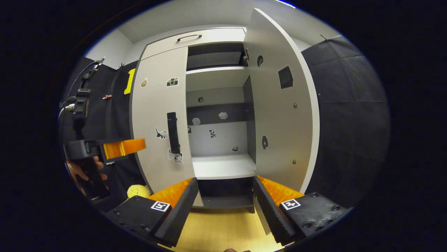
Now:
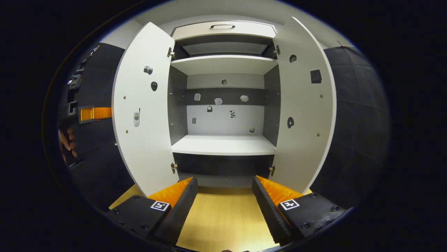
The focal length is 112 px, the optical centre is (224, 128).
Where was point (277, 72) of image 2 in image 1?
[250, 81]
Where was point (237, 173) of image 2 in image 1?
[223, 195]
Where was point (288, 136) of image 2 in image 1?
[266, 156]
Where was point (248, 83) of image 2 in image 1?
[226, 98]
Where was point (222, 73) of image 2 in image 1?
[198, 90]
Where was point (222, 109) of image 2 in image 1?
[202, 129]
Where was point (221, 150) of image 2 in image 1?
[197, 174]
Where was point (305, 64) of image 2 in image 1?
[272, 65]
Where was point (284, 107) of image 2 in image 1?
[259, 123]
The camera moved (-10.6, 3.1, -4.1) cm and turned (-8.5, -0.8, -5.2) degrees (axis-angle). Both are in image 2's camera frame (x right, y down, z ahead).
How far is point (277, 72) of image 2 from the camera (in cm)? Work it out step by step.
Same point in image 1: (250, 81)
Lens distortion: too large to triangulate
Estimated depth: about 39.4 cm
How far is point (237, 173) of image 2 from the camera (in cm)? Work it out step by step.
Same point in image 1: (223, 195)
Lens distortion: too large to triangulate
Estimated depth: about 57.7 cm
